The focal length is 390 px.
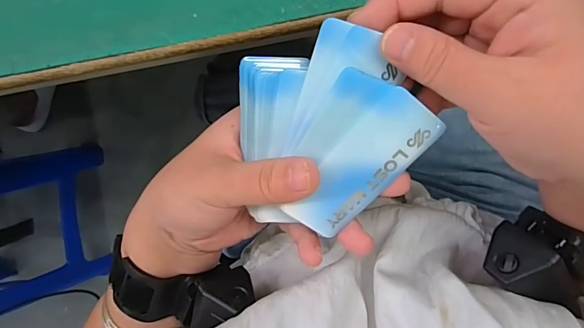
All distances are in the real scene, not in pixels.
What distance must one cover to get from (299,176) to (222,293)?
101mm

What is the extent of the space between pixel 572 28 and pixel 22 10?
269mm

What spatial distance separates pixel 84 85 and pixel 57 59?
0.903 meters

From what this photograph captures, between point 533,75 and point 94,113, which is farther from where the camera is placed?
point 94,113

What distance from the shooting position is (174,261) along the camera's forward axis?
243 mm

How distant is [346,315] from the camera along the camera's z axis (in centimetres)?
20.1

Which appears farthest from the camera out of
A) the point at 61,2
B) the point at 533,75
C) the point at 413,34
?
the point at 61,2

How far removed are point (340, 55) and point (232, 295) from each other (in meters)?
0.152

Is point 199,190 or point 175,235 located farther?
point 175,235

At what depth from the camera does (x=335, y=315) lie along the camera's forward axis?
197 mm

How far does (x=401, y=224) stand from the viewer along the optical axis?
244 millimetres

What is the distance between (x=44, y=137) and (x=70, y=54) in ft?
3.375

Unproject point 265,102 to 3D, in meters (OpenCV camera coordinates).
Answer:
(-0.013, -0.030, 0.189)

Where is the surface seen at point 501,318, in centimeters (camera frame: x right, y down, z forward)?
(9.4, 6.9, 17.5)

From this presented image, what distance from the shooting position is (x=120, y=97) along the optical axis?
1.026 metres

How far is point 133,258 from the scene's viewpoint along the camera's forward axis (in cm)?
24.2

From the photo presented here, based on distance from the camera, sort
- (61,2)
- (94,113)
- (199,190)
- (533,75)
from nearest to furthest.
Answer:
(533,75)
(199,190)
(61,2)
(94,113)

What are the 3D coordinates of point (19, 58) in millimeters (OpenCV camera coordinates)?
(-159, -61, 229)

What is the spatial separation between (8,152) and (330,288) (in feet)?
3.916

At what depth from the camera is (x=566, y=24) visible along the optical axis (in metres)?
0.140

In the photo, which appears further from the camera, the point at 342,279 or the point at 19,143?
the point at 19,143

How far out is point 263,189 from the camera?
0.615 feet

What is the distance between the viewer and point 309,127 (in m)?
0.189
